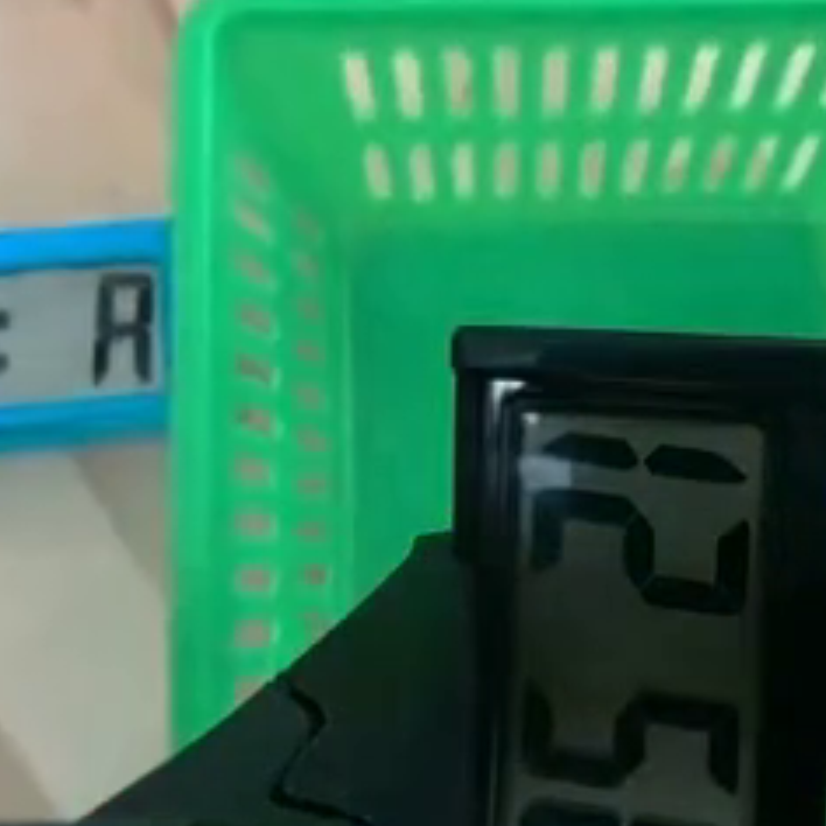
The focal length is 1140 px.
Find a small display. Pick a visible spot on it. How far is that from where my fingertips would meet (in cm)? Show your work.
Where the fingertips would meet: pixel (674, 593), depth ≈ 10.9 cm
Small display: pixel (29, 337), depth ≈ 18.2 cm
Ahead = object depth - fingertip depth = 18.2 - 10.9 = 7.3 cm
Right of the fingertips ≈ -9.6 cm
Down from the fingertips ≈ -2.8 cm
Total distance = sqrt(ahead^2 + right^2 + down^2) = sqrt(7.3^2 + (-9.6)^2 + (-2.8)^2) = 12.4 cm
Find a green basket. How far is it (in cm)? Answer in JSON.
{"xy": [652, 152], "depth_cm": 18.1}
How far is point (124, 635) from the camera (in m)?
0.190
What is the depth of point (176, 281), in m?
0.139
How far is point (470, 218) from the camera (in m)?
0.194
